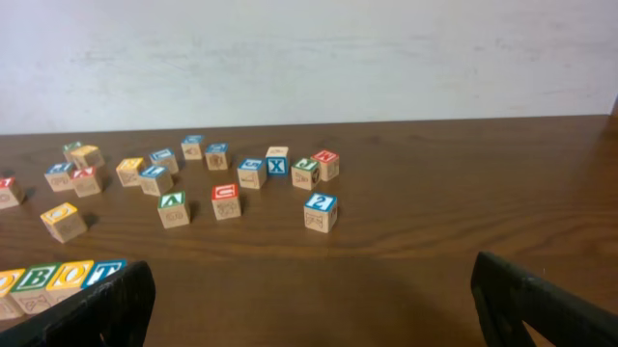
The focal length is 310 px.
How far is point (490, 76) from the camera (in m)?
0.57
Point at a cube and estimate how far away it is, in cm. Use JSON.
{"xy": [321, 205], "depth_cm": 34.6}
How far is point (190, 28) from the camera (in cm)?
53.6
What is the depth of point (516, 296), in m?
0.08
